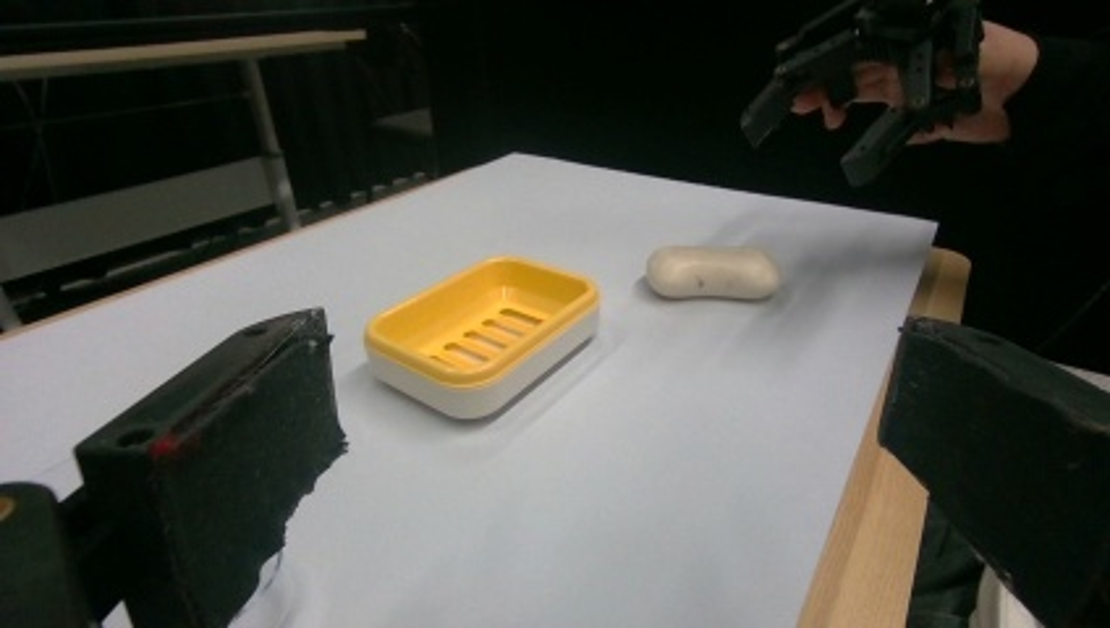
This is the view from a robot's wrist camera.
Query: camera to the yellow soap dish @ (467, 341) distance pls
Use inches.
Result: About 13.9 in.
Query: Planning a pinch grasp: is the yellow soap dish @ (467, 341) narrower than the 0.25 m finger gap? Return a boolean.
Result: True
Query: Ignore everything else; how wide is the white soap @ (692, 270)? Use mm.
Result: About 36 mm.
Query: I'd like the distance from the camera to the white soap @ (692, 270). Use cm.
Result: About 39.9 cm.
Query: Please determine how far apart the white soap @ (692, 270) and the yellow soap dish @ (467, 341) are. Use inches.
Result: About 6.5 in.
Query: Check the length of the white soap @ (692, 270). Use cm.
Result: About 9.1 cm.
